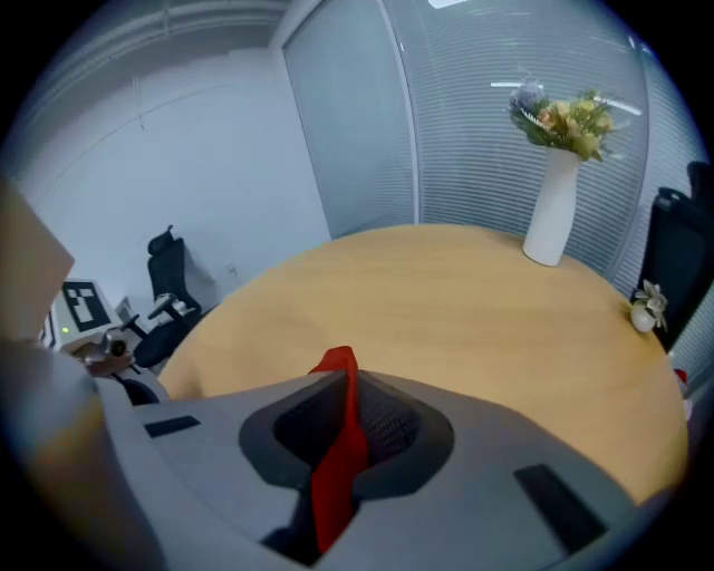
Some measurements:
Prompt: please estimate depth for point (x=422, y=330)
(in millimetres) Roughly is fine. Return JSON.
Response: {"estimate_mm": 199}

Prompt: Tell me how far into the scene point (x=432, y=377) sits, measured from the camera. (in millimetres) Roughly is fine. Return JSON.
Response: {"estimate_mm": 151}

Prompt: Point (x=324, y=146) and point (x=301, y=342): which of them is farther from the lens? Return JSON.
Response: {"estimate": "point (x=324, y=146)"}

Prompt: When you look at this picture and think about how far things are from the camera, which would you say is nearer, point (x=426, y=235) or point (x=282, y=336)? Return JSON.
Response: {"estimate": "point (x=282, y=336)"}

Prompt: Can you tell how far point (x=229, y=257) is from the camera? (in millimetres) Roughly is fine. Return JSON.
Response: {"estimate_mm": 1339}

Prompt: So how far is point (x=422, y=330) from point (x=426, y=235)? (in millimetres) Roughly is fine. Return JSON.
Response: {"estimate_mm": 306}

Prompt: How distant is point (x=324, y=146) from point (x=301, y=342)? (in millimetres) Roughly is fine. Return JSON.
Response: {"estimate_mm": 1547}

